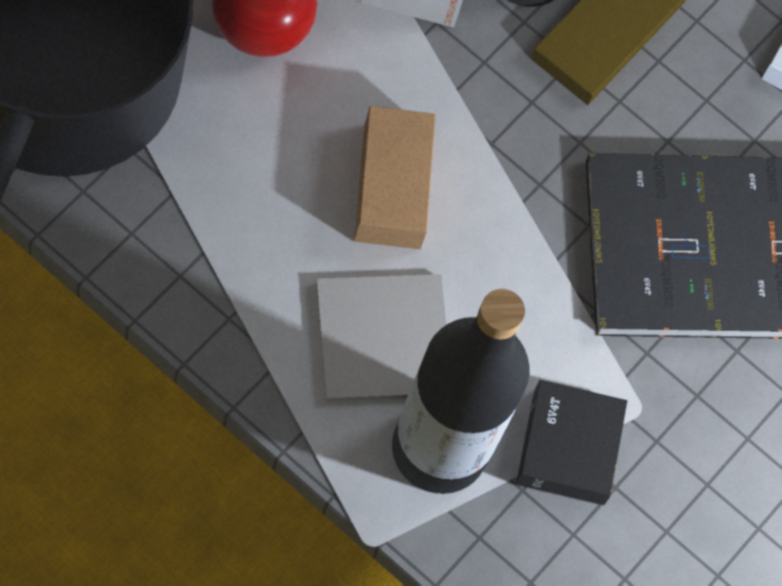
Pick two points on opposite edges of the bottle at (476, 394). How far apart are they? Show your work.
True size ~ 7.4 cm
Endpoints: (419, 366), (513, 413)
Size in the image = sqrt((513 - 419)**2 + (413 - 366)**2) = 105 px
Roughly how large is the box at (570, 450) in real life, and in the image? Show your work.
True size ~ 8.4 cm
Endpoints: (562, 495), (582, 390)
Size in the image = sqrt((582 - 562)**2 + (495 - 390)**2) = 107 px
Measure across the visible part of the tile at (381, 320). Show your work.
True size ~ 10.0 cm
Endpoints: (380, 277), (385, 399)
Size in the image = sqrt((385 - 380)**2 + (399 - 277)**2) = 122 px
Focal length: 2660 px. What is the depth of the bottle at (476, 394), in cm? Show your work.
Depth = focal length * true size / size in the image = 2660 * 7.4 / 105 = 187.5 cm
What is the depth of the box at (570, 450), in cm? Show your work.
Depth = focal length * true size / size in the image = 2660 * 8.4 / 107 = 208.8 cm
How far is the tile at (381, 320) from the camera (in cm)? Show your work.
Depth = focal length * true size / size in the image = 2660 * 10.0 / 122 = 218.0 cm
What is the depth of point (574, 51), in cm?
217.2
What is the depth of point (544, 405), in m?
2.050
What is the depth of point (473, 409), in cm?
186.3
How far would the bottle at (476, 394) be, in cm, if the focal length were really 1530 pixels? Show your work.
Depth = focal length * true size / size in the image = 1530 * 7.4 / 105 = 107.8 cm
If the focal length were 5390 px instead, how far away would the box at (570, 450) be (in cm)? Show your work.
Depth = focal length * true size / size in the image = 5390 * 8.4 / 107 = 423.1 cm
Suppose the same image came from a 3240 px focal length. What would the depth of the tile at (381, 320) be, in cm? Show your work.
Depth = focal length * true size / size in the image = 3240 * 10.0 / 122 = 265.6 cm
